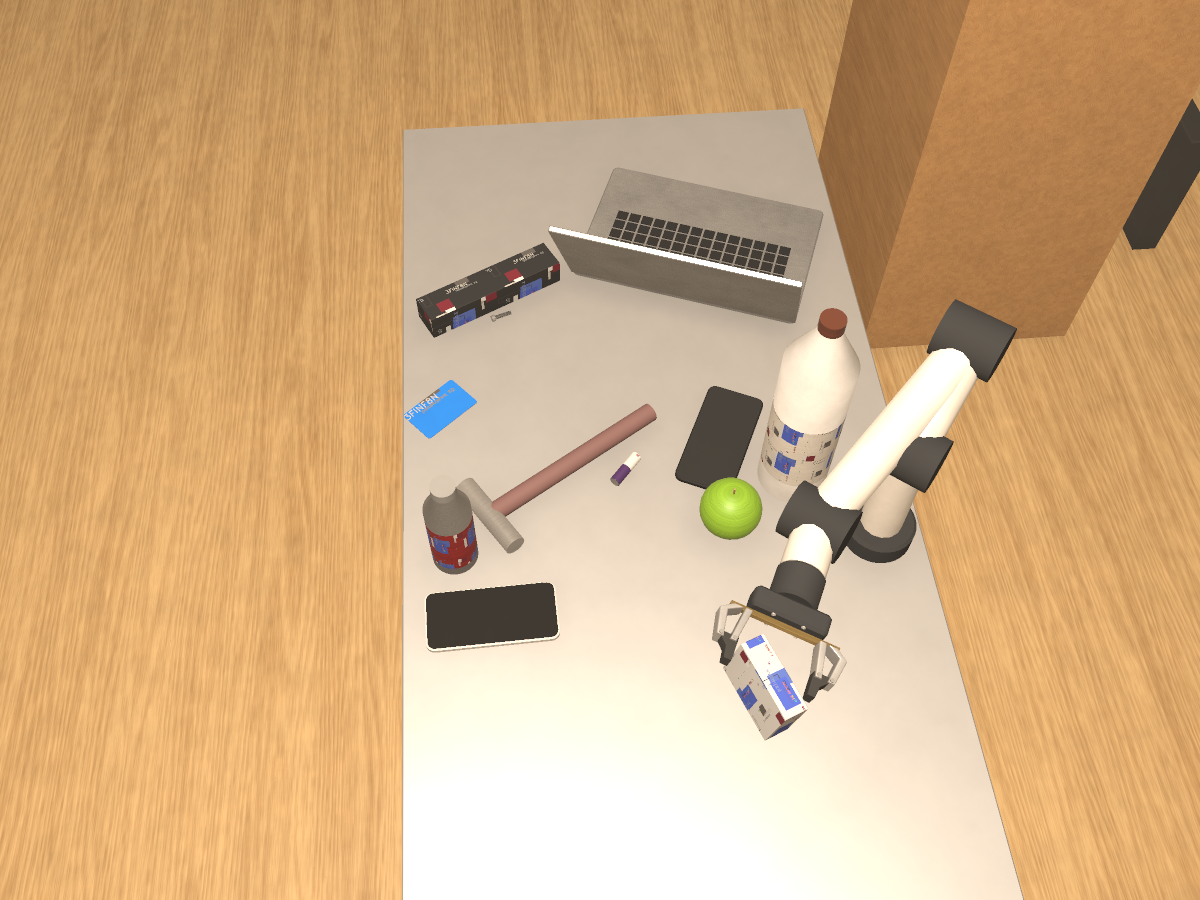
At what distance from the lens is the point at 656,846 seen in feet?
4.126

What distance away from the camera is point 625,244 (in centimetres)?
148.6

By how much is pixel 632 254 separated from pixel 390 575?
42.39 inches

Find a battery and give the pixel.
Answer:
[625, 468]

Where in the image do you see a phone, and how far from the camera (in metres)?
[491, 617], 1.395 metres

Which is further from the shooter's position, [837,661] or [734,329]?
[734,329]

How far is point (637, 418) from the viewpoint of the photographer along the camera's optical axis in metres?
1.537

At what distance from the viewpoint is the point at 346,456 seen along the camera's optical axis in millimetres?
2497

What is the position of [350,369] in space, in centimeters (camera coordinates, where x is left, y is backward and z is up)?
(55.8, -262.6, 18.0)

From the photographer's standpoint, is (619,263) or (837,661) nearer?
(837,661)

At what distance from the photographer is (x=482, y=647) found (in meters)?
1.380

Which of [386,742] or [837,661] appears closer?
[837,661]

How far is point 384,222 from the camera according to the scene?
287.7cm

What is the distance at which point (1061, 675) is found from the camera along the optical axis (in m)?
2.239

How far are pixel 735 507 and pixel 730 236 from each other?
0.503 m

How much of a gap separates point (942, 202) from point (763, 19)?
1.286m

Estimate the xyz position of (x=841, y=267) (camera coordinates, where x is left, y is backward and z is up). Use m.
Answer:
(-0.354, -1.721, 0.267)

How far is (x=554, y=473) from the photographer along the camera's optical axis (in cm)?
148.9

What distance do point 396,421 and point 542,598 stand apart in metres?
1.222
